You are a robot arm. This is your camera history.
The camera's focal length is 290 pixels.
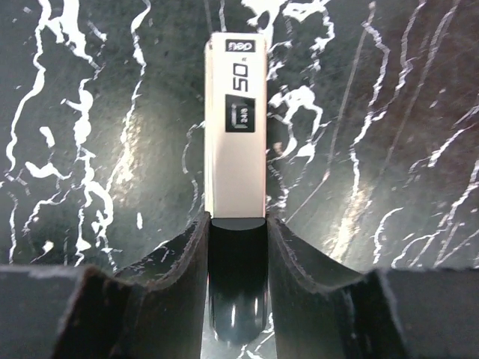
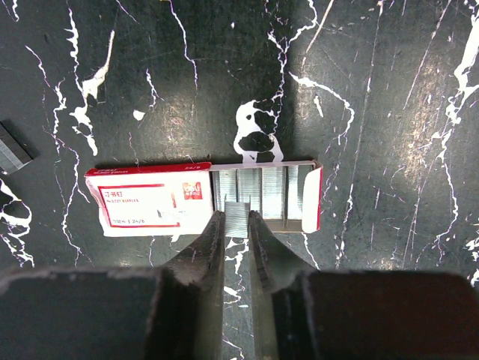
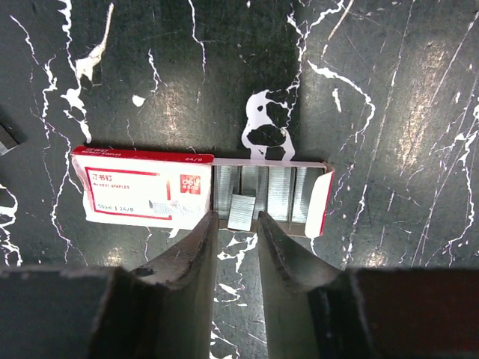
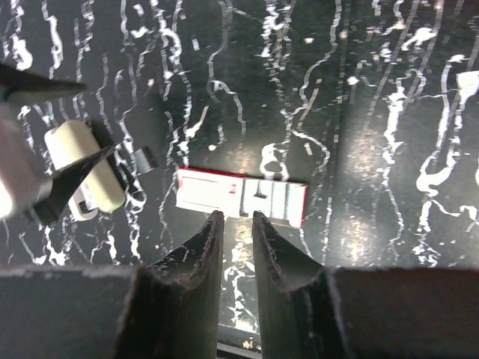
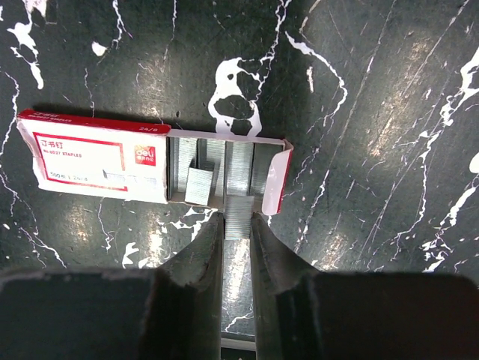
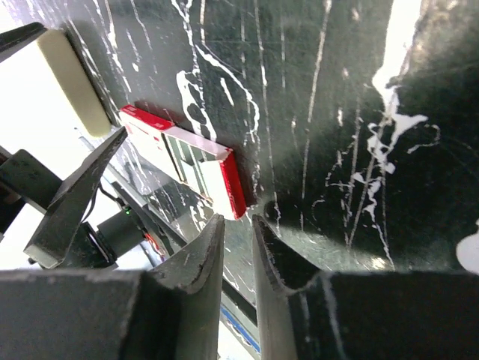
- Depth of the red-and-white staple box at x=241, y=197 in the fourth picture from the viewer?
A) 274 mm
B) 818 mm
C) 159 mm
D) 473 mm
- A)
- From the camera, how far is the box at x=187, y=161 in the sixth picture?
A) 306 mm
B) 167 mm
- B)
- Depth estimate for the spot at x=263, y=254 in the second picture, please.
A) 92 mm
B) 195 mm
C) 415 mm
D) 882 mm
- A)
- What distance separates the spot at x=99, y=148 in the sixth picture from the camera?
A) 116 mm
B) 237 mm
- B)
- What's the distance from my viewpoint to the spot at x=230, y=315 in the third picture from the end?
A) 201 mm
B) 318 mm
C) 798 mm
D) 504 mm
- B)
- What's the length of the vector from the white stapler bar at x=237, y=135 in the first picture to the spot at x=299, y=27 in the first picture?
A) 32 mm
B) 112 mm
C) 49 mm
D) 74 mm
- D)
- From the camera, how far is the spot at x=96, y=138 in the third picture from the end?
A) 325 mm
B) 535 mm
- A)
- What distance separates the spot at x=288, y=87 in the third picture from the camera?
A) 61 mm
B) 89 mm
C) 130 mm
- C)
